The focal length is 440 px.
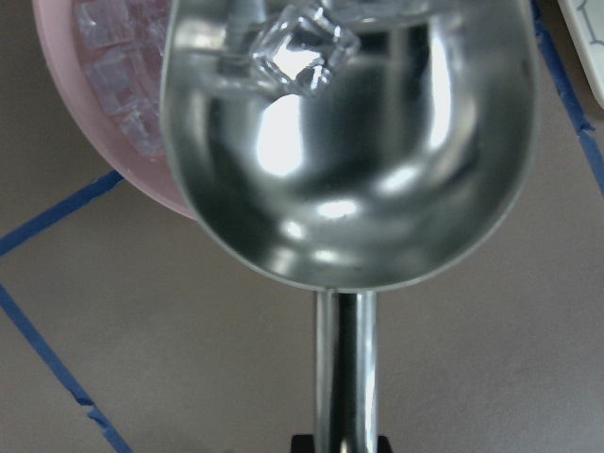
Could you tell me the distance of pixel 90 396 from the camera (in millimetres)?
312

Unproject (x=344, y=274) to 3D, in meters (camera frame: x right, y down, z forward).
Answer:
(0.011, 0.013, 0.120)

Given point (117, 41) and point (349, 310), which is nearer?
point (349, 310)

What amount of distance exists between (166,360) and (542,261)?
27.6cm

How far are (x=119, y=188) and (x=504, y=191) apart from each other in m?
0.24

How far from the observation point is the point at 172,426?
32.0 centimetres

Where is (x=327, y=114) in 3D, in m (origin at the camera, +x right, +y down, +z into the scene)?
(0.008, -0.034, 0.133)

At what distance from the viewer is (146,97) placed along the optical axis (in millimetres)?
208

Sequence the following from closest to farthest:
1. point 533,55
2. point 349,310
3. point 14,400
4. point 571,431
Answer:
point 349,310 → point 533,55 → point 14,400 → point 571,431

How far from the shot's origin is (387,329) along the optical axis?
12.40 inches

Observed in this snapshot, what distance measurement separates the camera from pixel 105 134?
193 millimetres

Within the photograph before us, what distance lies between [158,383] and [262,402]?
77 mm

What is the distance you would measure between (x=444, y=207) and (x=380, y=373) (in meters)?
0.22

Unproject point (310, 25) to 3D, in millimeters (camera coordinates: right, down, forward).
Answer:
(2, -59, 128)

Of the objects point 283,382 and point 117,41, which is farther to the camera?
point 283,382

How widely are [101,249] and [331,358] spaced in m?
0.23

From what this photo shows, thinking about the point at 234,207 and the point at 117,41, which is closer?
the point at 234,207

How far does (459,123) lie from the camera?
0.13 metres

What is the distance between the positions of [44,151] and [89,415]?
7.43 inches

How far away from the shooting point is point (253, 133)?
0.13m

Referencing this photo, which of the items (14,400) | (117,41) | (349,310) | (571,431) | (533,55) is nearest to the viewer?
(349,310)

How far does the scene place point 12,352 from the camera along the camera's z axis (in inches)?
11.87

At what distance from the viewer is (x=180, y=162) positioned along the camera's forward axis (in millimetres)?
128
